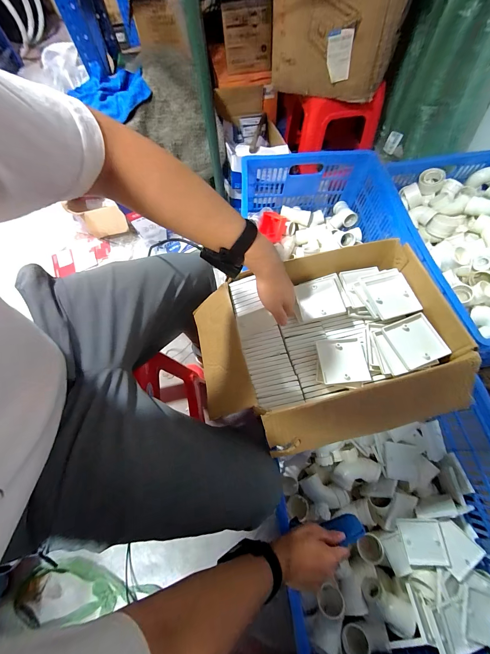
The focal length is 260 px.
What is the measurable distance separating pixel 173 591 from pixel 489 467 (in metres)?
0.62

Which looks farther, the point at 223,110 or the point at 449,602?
the point at 223,110

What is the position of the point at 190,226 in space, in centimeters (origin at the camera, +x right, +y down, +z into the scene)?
(-6.7, -12.4, 31.8)

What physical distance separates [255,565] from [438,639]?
466 millimetres

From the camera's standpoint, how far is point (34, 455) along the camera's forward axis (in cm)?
26.5

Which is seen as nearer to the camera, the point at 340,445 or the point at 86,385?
the point at 86,385

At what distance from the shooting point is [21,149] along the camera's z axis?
19.2 centimetres

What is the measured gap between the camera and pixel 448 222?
2.682 ft

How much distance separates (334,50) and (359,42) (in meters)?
0.07

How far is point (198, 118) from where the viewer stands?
3.291 feet

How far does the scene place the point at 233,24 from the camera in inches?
39.47

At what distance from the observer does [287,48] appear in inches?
32.63

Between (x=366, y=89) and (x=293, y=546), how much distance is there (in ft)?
4.27

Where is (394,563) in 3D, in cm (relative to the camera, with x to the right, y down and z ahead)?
(34.1, 53.8, 59.0)

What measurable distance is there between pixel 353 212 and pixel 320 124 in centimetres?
37.7

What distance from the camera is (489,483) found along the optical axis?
0.53m

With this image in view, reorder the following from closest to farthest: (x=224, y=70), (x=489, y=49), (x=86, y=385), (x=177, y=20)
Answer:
(x=86, y=385)
(x=489, y=49)
(x=177, y=20)
(x=224, y=70)

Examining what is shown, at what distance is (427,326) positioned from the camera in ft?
1.53

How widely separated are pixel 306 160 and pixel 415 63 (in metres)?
0.56

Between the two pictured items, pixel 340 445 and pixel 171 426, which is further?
pixel 340 445

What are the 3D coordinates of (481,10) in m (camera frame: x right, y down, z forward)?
(0.658, -0.879, 0.719)

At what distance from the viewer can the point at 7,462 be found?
0.754 ft

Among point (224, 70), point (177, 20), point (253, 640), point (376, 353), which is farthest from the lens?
point (224, 70)
